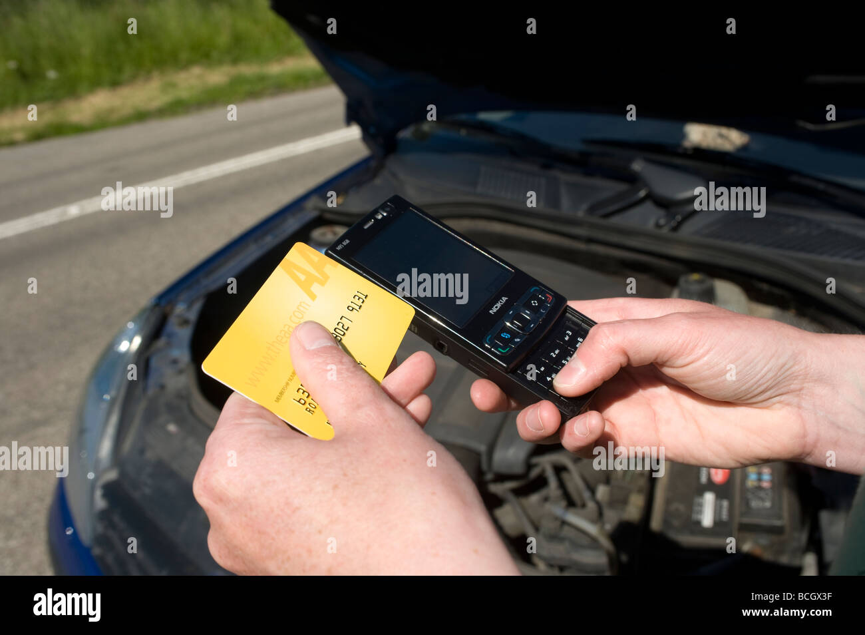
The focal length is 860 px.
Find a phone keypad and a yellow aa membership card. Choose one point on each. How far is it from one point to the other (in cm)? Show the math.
Phone keypad: pixel (553, 355), depth ≈ 34.8 cm
Yellow aa membership card: pixel (293, 306), depth ≈ 32.1 cm
Difference across the image ≈ 10.3 cm
Depth difference = 34.8 − 32.1 = 2.7 cm
Distance = √(difference across the image² + depth difference²) = √(10.3² + 2.7²) = 10.6 cm
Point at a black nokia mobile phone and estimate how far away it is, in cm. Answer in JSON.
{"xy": [469, 300], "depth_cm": 34.9}
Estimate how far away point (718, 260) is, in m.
0.47
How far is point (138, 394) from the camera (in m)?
0.47
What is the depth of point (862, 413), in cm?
34.1
